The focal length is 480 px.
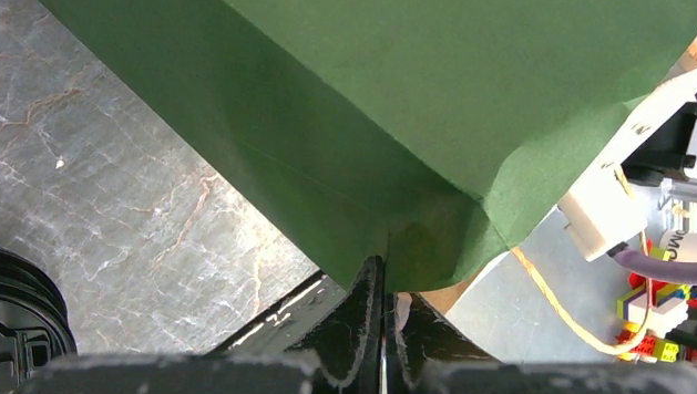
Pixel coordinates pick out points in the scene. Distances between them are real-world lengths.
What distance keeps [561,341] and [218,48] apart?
674 millimetres

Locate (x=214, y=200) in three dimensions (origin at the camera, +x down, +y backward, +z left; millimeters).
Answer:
(3, -332, 89)

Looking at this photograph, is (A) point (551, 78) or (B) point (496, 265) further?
(B) point (496, 265)

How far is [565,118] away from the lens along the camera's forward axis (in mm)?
103

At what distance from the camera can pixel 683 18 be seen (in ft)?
0.361

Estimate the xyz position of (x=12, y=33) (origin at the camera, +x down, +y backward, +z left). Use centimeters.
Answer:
(-8.2, -25.5, 16.8)

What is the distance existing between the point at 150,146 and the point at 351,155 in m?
0.221

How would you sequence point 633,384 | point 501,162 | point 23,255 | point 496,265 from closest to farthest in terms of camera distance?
1. point 633,384
2. point 501,162
3. point 23,255
4. point 496,265

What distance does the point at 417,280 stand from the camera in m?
0.129

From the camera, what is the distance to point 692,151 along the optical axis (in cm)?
42.2

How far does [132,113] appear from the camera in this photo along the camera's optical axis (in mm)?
294

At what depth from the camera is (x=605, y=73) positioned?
106 millimetres

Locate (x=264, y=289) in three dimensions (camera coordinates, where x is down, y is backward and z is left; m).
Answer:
(0.070, -0.367, 0.062)

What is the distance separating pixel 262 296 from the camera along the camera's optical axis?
0.367 metres

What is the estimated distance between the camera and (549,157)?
0.107 m

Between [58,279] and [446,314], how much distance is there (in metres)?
0.349

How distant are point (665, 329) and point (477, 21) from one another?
784 mm

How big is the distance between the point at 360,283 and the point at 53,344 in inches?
7.76

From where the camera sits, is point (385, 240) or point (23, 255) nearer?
point (385, 240)

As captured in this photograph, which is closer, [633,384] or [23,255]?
[633,384]

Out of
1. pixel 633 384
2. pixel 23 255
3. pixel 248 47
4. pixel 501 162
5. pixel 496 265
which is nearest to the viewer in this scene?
pixel 633 384

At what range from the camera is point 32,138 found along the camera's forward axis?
268 millimetres

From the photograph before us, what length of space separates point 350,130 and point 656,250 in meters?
0.860
